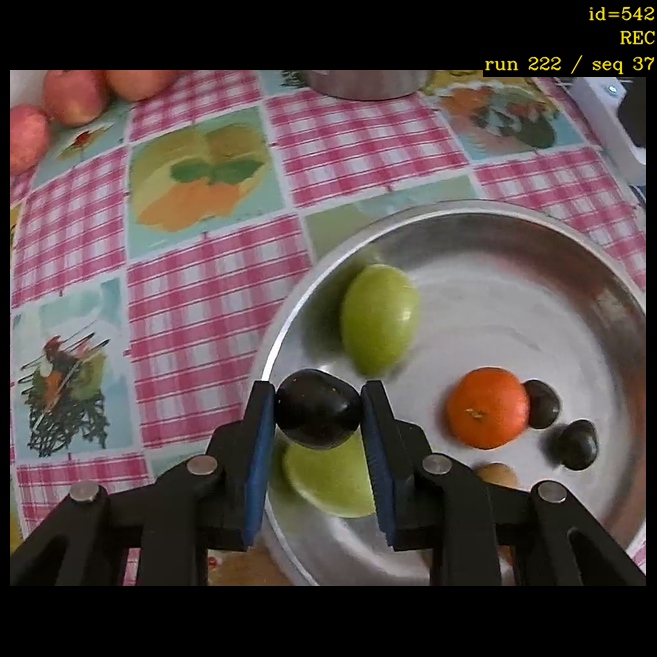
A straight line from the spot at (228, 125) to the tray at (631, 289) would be 30.2 centimetres long.
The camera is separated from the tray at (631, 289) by 16.9 centimetres.
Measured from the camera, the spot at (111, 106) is 30.2 centimetres away.
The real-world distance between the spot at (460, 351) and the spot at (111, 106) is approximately 38.8 centimetres.
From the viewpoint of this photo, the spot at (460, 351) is 20.4 centimetres away.
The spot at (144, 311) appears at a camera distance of 22.7 centimetres.
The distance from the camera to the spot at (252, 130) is 26.1 centimetres.
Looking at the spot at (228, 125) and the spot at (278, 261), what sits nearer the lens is the spot at (278, 261).
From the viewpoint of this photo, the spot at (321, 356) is 20.2 centimetres away.
